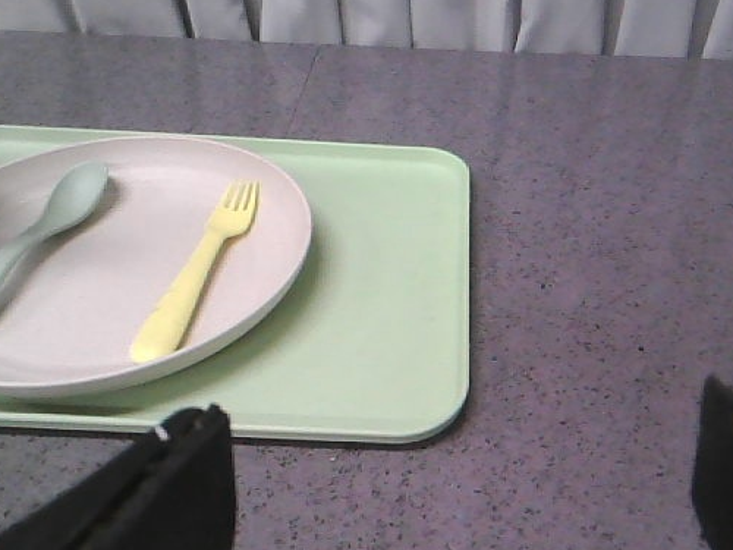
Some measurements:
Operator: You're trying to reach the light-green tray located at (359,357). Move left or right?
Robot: left
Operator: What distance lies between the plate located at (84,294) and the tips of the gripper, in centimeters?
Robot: 35.4 centimeters
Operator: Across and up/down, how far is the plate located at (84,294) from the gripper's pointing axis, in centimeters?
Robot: left by 20.6 centimeters / down by 9.1 centimeters
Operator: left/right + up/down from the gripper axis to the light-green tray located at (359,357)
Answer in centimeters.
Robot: left by 5.0 centimeters / down by 11.2 centimeters
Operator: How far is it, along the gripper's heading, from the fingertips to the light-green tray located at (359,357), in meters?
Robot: 0.238 meters
